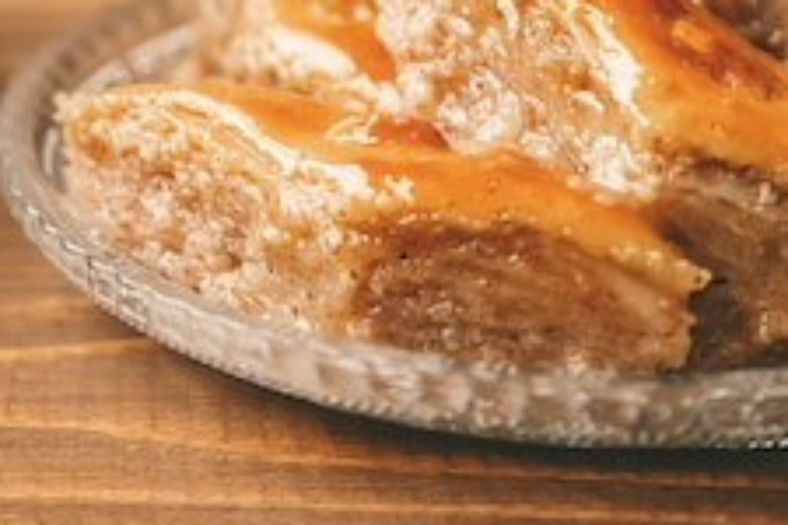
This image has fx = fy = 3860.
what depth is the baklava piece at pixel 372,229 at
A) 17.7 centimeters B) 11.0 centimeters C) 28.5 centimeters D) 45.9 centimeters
D
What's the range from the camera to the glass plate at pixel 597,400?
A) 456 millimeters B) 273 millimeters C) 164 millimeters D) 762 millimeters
A
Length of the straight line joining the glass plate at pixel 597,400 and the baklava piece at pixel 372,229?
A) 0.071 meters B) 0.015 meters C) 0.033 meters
C
